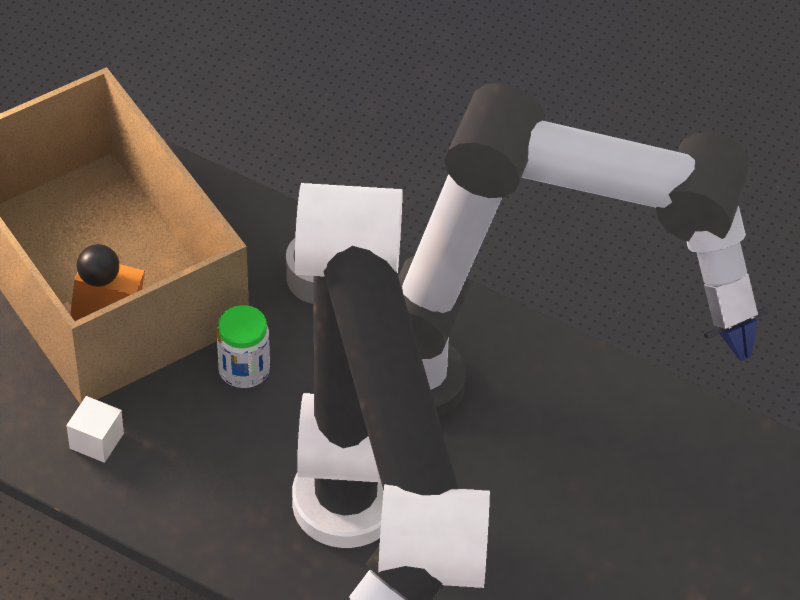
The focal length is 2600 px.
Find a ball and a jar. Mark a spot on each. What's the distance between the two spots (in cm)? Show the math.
Ball: at (98, 265), depth: about 342.2 cm
Jar: at (243, 346), depth: about 342.3 cm
Offset across the image: about 21.8 cm
Depth offset = 342.3 - 342.2 = 0.1 cm
Straight-line distance = sqrt(offset across the image^2 + depth offset^2) = sqrt(21.8^2 + 0.1^2) = 21.8 cm
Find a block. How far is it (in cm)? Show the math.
Location: (95, 429)
Opposite edges: (85, 454), (105, 404)
Apparent size = sqrt((105 - 85)^2 + (454 - 404)^2) = 54 px
Physical size: about 7.2 cm
Distance from the camera = focal length * physical size / apparent size = 2600 * 7.2 / 54 = 346.7 cm
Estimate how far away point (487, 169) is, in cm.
304.5
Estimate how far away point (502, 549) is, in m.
3.35
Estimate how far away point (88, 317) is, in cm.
335.2
